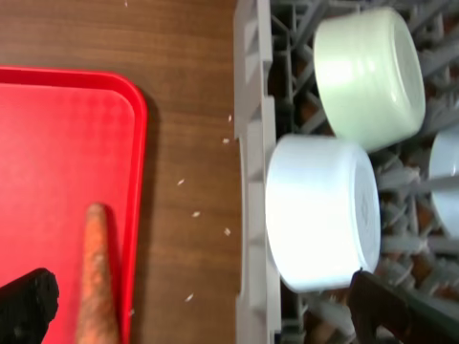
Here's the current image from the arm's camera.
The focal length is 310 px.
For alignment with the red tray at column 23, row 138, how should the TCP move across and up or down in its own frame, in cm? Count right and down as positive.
[-18.5, 2.9]
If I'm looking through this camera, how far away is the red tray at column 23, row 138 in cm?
31.8
